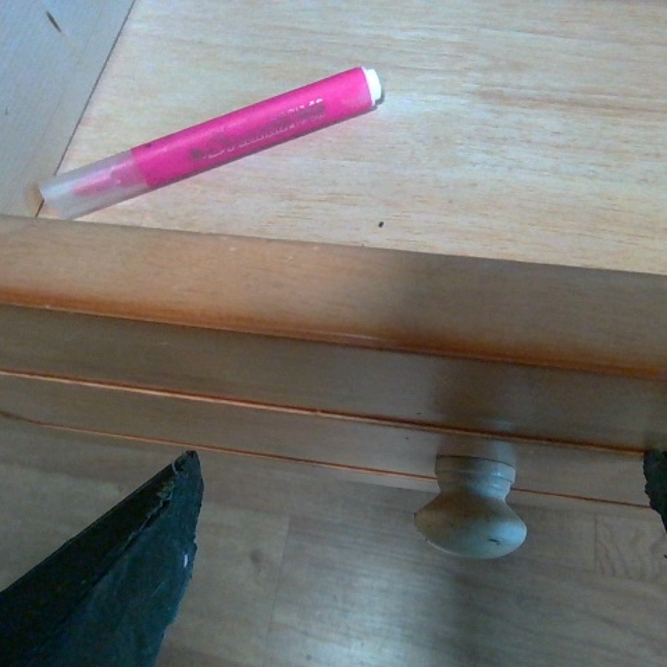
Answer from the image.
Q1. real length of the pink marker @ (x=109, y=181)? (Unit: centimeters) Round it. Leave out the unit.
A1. 13

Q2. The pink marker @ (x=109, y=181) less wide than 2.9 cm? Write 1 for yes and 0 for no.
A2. 1

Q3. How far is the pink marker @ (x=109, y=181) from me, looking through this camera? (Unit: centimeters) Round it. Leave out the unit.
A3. 20

